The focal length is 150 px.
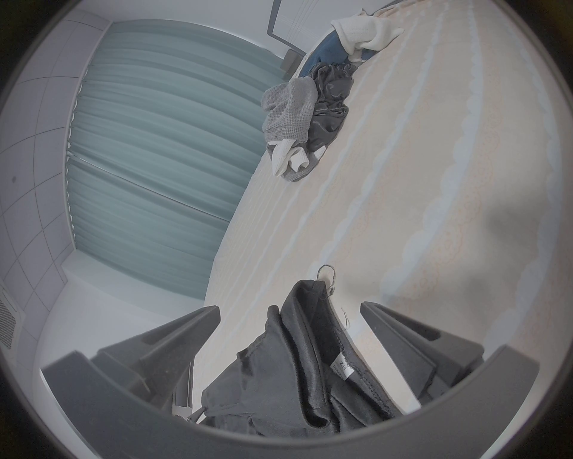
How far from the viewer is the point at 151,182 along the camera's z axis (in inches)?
49.44

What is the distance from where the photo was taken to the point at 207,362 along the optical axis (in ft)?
1.491

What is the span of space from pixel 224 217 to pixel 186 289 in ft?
4.643

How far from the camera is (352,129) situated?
19.9cm

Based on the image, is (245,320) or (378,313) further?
(245,320)

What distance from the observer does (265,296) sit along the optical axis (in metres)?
0.253

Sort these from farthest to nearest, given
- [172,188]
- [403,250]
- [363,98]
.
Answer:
[172,188]
[363,98]
[403,250]

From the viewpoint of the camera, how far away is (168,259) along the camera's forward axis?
68.09 inches

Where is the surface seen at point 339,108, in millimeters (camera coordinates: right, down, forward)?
(99, -225, 235)

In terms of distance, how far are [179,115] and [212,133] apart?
14.67 inches

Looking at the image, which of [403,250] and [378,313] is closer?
[378,313]

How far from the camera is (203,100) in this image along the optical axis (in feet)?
3.316

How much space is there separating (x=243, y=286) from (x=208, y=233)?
5.057ft

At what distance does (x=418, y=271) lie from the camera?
0.267 ft

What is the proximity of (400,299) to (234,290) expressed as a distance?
0.435 m

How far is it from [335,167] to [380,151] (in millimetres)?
73

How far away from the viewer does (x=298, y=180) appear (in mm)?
306

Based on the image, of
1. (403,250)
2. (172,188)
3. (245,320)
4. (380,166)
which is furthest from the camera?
(172,188)

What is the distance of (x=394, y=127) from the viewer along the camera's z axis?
0.130 m

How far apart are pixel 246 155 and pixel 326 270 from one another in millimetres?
1473

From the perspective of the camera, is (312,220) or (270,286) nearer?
(312,220)

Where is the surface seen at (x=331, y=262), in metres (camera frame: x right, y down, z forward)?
(0.047, 0.034, 0.155)

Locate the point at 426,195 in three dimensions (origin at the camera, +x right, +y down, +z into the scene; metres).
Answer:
(0.104, -0.025, 0.090)
